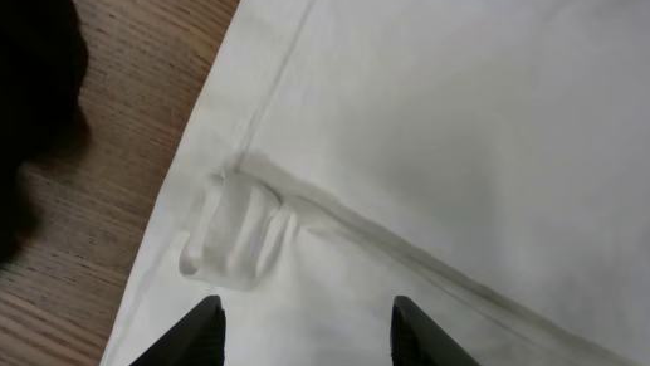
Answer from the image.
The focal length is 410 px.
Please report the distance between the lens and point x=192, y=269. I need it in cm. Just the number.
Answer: 16.8
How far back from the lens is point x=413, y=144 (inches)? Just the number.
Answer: 7.0
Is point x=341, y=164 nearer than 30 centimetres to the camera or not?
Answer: Yes.
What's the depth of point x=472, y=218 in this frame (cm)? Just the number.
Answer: 18.9
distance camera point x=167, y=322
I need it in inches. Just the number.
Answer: 6.9
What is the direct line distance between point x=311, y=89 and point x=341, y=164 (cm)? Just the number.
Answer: 3.4
